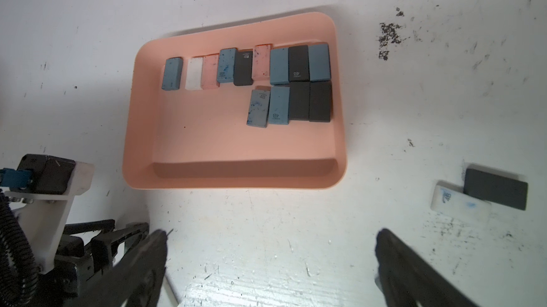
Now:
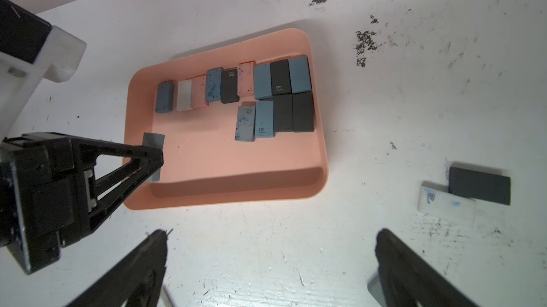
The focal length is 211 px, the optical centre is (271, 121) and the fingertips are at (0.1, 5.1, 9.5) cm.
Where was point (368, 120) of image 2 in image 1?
[387, 115]
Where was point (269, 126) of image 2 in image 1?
[283, 113]
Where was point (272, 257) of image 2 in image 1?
[278, 246]
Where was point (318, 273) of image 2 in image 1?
[325, 265]
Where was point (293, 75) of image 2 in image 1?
[312, 62]
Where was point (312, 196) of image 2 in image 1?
[324, 187]
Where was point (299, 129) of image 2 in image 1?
[315, 118]
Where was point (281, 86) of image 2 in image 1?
[298, 72]
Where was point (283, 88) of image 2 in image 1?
[301, 74]
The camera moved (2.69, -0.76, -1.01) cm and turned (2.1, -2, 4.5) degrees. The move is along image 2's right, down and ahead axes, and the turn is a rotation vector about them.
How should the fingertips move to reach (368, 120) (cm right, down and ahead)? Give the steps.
In image 1: (387, 115)
Lens distortion: small
Without the rotation = (387, 115) rotated by (-2.1, 2, -4.5) degrees = (396, 113)
Parallax in x = 396 - 368 = 28 px
Pixels from centre = 396 - 271 = 125 px
Depth = (focal length * move right - pixels from centre * move ahead) / parallax = (211 * 2.69 - 125 * (-1.01)) / 28 = (567.59 - (-126.25)) / 28 = 693.84 / 28 = 24.8 cm
Right of the camera = (x - centre x) * depth / focal length = (368 - 271) * 24.8 / 211 = 11.4 cm
Down from the camera = (y - centre y) * depth / focal length = (120 - 121) * 24.8 / 211 = -0.1 cm
From the fingertips = (right, down, depth) - fingertips = (11.4, -0.1, 24.8) - (0.1, 5.1, 9.5) = (11.3, -5.2, 15.3) cm
Between the fingers? no
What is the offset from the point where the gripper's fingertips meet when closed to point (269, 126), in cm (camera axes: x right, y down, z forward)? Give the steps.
In image 1: (283, 113)
Lens distortion: small
Without the rotation = (283, 113) rotated by (-2.1, 2, -4.5) degrees = (290, 120)
Parallax in x = 290 - 269 = 21 px
Pixels from centre = 290 - 271 = 19 px
Depth = (focal length * move right - pixels from centre * move ahead) / parallax = (211 * 2.69 - 19 * (-1.01)) / 21 = (567.59 - (-19.19)) / 21 = 586.78 / 21 = 27.9 cm
Right of the camera = (x - centre x) * depth / focal length = (269 - 271) * 27.9 / 211 = -0.3 cm
Down from the camera = (y - centre y) * depth / focal length = (126 - 121) * 27.9 / 211 = 0.7 cm
From the fingertips = (right, down, depth) - fingertips = (-0.3, 0.7, 27.9) - (0.1, 5.1, 9.5) = (-0.4, -4.4, 18.4) cm
Between the fingers? no
